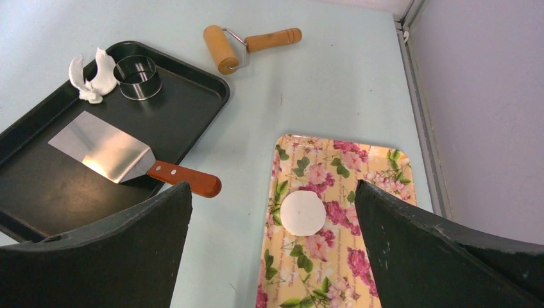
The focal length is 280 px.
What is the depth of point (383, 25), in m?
0.62
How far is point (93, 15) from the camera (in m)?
0.56
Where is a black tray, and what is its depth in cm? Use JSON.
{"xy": [57, 197], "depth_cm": 37.5}
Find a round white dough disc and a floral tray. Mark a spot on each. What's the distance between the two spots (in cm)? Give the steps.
Round white dough disc: pixel (303, 214), depth ≈ 38.4 cm
Floral tray: pixel (314, 274), depth ≈ 35.2 cm
Difference across the image ≈ 7.1 cm
Depth difference = 38.4 − 35.2 = 3.2 cm
Distance = √(difference across the image² + depth difference²) = √(7.1² + 3.2²) = 7.8 cm
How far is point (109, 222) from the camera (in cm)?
9.0
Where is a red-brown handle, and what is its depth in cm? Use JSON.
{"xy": [169, 172], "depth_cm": 34.0}
